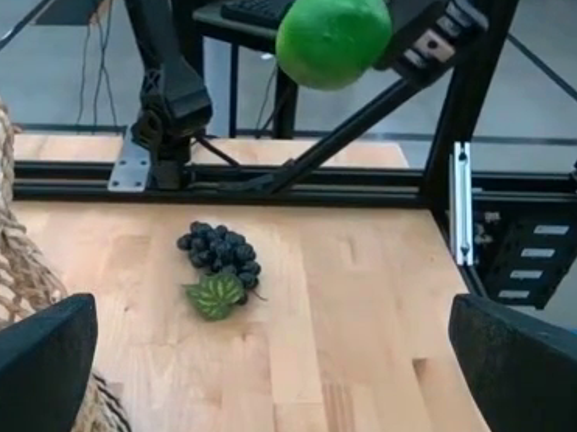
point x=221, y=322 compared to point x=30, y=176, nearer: point x=221, y=322
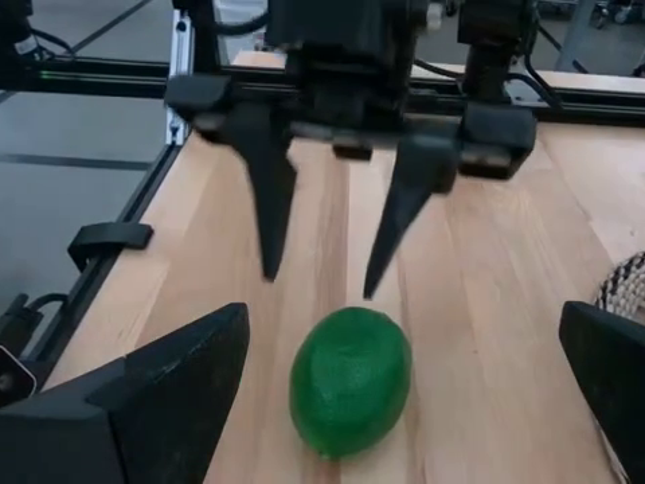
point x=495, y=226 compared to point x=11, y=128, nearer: point x=495, y=226
